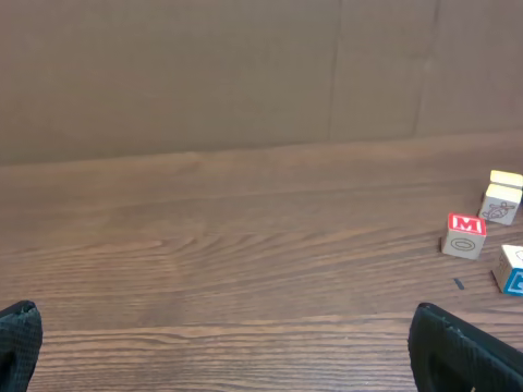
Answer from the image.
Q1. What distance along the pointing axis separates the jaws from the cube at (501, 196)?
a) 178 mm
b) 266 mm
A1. b) 266 mm

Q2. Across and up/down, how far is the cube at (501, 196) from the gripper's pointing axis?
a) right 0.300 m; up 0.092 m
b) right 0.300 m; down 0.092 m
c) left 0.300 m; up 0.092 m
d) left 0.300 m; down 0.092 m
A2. b) right 0.300 m; down 0.092 m

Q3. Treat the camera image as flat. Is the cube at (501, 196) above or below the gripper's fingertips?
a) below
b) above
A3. b) above

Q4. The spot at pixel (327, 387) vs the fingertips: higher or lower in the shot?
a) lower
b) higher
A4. a) lower

